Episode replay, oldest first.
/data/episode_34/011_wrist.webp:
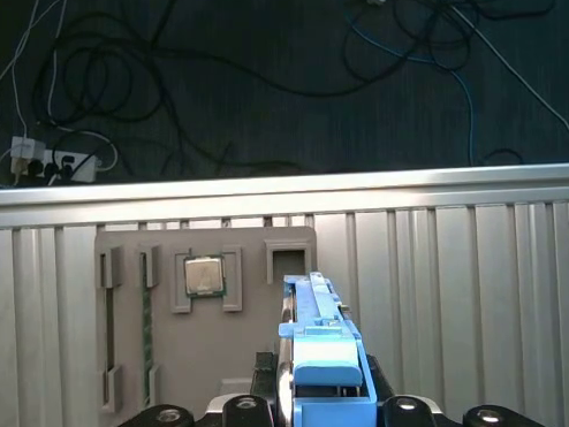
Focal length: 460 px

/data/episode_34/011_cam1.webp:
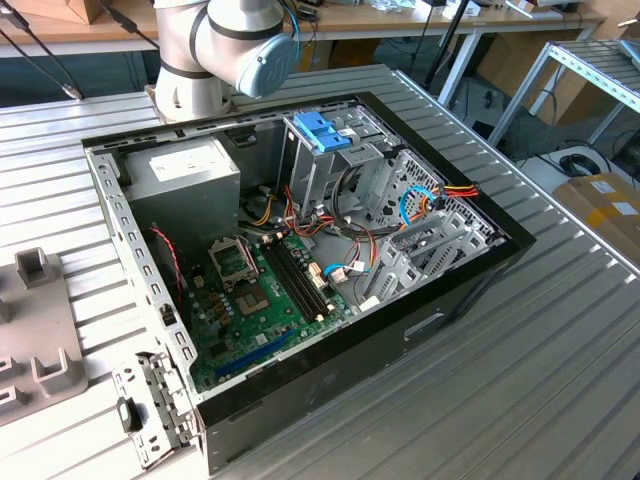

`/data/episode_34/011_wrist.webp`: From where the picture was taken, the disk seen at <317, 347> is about 12 centimetres away.
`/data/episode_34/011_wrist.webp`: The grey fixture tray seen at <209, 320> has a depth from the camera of 43 centimetres.
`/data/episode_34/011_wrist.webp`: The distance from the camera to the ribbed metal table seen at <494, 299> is 45 centimetres.
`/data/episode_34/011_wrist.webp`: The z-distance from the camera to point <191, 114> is 129 centimetres.
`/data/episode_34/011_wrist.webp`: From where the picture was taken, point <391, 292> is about 44 centimetres away.
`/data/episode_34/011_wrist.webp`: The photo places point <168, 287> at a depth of 43 centimetres.
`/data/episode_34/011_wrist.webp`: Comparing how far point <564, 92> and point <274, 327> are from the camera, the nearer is point <274, 327>.
